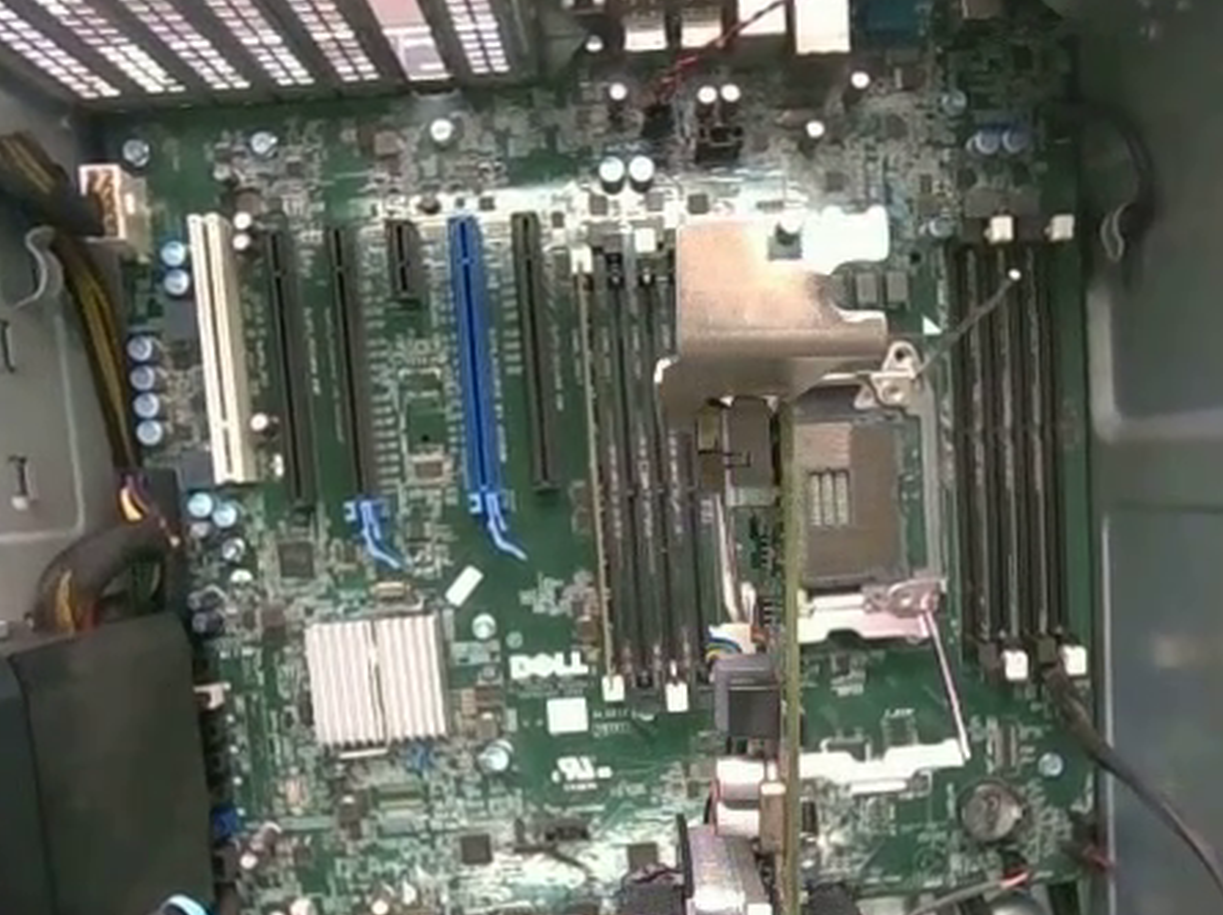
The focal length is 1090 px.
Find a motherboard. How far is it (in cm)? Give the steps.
Position in the image: (485, 564)
Edges: (185, 524), (1083, 443)
Apparent size = sqrt((1083 - 185)**2 + (524 - 443)**2) = 902 px
Actual size ~ 30.6 cm
Depth = focal length * actual size / apparent size = 1090 * 30.6 / 902 = 37.0 cm
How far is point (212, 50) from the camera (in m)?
0.31
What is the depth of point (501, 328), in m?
0.36
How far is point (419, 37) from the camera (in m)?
0.31
